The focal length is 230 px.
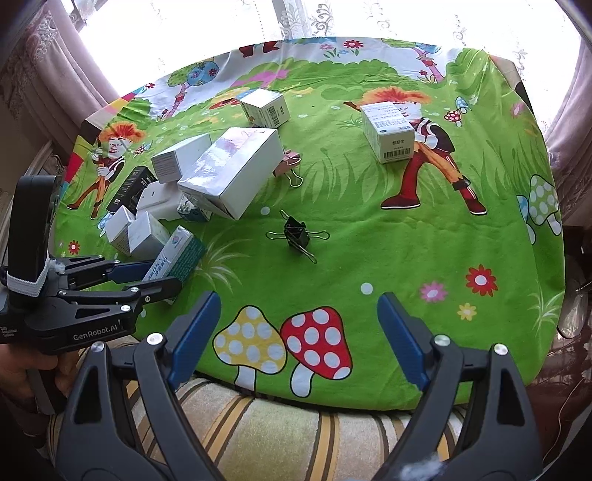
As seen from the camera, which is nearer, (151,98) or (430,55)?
(430,55)

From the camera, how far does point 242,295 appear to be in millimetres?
186

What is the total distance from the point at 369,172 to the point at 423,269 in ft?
0.374

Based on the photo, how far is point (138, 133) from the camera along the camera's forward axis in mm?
418

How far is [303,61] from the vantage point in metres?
0.394

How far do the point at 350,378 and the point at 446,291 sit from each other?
101 mm

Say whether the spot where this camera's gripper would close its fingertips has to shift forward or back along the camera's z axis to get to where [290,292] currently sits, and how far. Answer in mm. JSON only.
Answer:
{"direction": "forward", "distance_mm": 50}

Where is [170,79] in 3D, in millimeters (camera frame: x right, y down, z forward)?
(-384, -444, 483)

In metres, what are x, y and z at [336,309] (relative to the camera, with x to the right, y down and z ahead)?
(0.028, 0.061, 0.165)

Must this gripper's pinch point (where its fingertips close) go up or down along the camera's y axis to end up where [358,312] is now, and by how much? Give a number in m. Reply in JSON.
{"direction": "down", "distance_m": 0.026}

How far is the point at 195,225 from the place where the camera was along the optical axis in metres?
0.235

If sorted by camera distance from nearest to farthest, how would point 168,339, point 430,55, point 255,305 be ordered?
point 168,339, point 255,305, point 430,55

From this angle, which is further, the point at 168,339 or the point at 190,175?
the point at 190,175

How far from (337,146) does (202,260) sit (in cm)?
19.7

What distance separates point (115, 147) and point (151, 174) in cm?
27.0

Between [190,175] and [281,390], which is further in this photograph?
[190,175]

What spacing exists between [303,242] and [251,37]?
2.078 feet

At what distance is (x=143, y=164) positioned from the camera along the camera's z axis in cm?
34.4

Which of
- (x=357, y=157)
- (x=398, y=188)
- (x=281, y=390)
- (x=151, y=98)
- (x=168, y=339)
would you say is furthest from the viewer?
(x=151, y=98)

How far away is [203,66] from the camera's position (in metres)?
0.462

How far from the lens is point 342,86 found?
1.097 feet

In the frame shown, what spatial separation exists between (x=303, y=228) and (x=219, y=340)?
0.119 m

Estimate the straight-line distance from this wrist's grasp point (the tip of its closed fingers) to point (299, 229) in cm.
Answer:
6.3

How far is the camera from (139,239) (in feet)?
0.610

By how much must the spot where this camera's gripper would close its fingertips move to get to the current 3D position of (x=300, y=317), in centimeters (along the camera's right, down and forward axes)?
(-0.1, 3.2, 3.9)

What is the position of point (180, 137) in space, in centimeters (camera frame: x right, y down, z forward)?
(-22.2, -17.1, 35.5)

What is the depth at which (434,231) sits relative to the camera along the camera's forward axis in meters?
0.179
